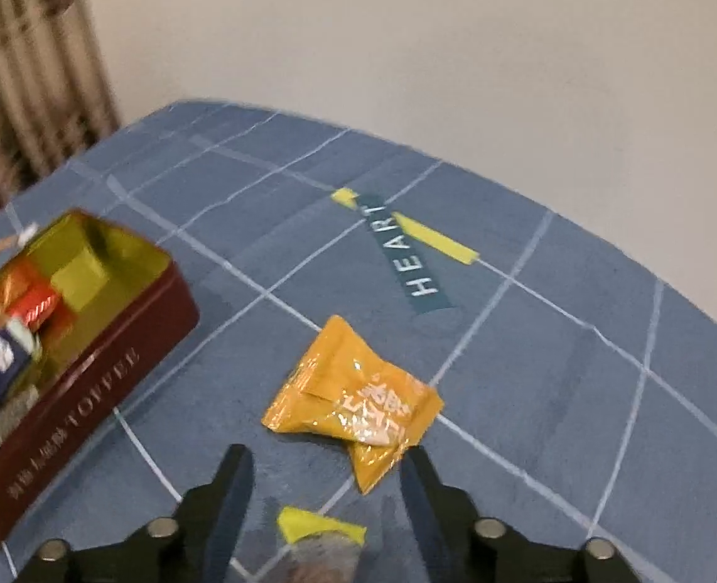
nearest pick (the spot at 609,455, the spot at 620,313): the spot at 609,455
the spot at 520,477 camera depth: 7 inches
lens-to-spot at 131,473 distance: 6 inches
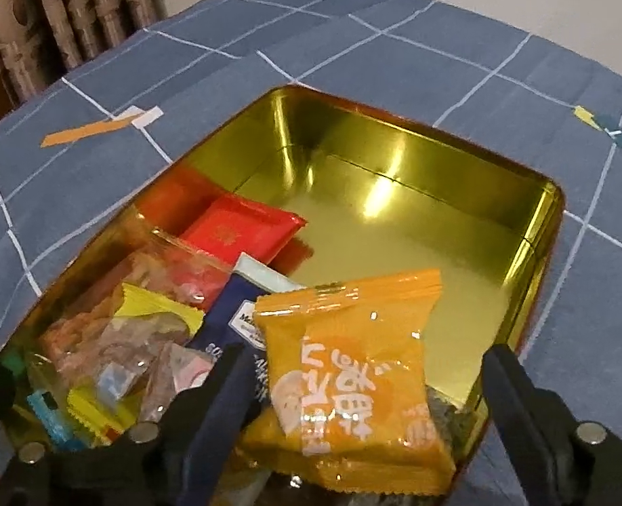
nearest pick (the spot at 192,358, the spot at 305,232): the spot at 192,358
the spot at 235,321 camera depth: 6 inches
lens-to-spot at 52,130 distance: 13 inches
